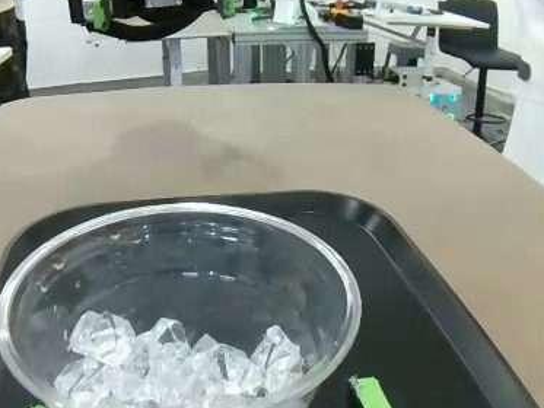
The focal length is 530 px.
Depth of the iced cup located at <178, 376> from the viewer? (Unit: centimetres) about 13.7 centimetres
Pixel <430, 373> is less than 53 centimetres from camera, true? yes
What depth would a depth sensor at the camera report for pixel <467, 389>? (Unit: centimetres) about 24.1 centimetres
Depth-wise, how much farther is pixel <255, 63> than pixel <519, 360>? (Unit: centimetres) about 254.4 centimetres
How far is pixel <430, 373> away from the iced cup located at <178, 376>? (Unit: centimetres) about 16.2 centimetres
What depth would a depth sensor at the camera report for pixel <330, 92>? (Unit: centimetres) about 71.8 centimetres
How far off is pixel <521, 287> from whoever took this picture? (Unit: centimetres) about 32.3 centimetres
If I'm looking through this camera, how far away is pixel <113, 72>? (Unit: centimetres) about 397.3 centimetres
